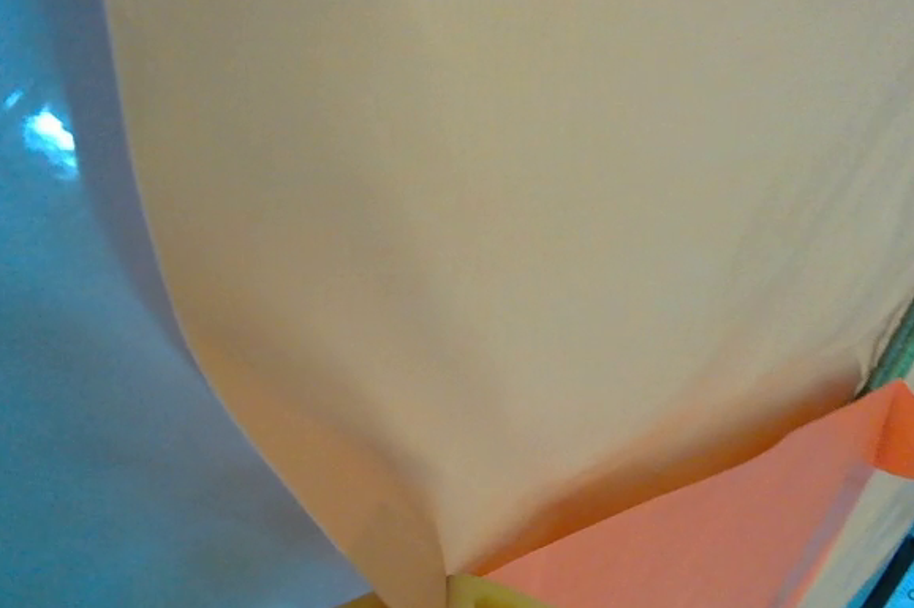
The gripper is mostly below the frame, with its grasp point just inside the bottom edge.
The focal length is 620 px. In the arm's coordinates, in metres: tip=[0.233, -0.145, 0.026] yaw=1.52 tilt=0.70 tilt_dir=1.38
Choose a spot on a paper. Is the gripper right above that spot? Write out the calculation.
Paper: at (500, 234)
Spot straight below the gripper: (402, 561)
Error right in the image ≈ 0.023 m
Error up in the image ≈ 0.049 m
Image right, in the arm's axes = (cos(yaw), sin(yaw)) = (cos(1.52), sin(1.52)) = (0.051, 0.999)
Image up, in the arm's axes = (-sin(yaw), cos(yaw)) = (-0.999, 0.051)
Move = error right · image right + error up · image up = 0.023 · (0.051, 0.999) + 0.049 · (-0.999, 0.051) = (-0.048, 0.025) m
Target = tip + move = (0.233, -0.145) + (-0.048, 0.025) = (0.185, -0.120) m
Distance to move = √((-0.048)² + 0.025²) = 0.054 m
Lined up (within 0.02 m)? 0.054 ≥ 0.02, so no
